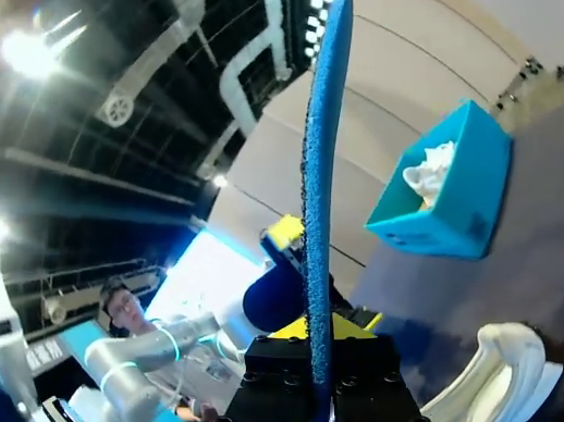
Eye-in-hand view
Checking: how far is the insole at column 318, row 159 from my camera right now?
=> 61 millimetres.
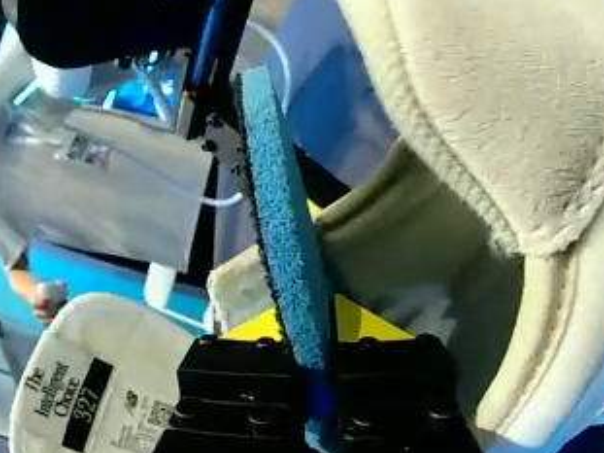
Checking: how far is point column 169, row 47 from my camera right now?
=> 167 millimetres.
